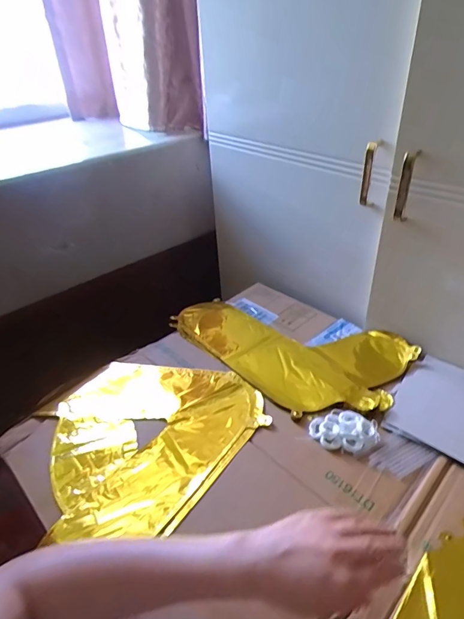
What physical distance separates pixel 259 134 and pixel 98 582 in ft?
4.07

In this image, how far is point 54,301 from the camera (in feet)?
3.06

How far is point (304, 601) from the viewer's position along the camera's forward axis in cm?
31.9

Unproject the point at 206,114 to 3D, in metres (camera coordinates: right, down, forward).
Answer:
(-0.067, -0.513, 1.042)

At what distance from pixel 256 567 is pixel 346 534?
0.09 m

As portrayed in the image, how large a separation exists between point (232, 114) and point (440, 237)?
767 mm

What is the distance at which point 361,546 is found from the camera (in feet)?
1.13

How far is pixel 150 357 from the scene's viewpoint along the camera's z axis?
71.1 centimetres

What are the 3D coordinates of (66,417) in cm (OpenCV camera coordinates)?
(-25.3, 16.4, 60.3)

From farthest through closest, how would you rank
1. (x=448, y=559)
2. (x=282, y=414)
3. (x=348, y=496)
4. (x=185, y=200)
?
(x=185, y=200) → (x=282, y=414) → (x=348, y=496) → (x=448, y=559)

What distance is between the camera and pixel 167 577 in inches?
13.43

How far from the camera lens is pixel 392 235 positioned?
2.041 ft

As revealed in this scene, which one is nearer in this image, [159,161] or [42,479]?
[42,479]

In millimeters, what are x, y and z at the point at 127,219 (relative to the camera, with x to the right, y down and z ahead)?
(-303, -263, 1149)

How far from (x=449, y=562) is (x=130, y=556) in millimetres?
327

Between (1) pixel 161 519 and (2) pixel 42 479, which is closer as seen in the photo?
(1) pixel 161 519

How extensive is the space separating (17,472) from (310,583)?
46.4cm

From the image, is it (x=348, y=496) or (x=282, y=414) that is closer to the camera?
(x=348, y=496)

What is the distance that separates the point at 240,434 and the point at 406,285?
0.36 m

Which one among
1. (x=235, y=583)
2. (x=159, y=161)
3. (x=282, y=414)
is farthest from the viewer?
(x=159, y=161)

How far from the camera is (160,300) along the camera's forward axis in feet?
3.44

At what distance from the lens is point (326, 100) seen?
1.32m

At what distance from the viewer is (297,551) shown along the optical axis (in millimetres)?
333
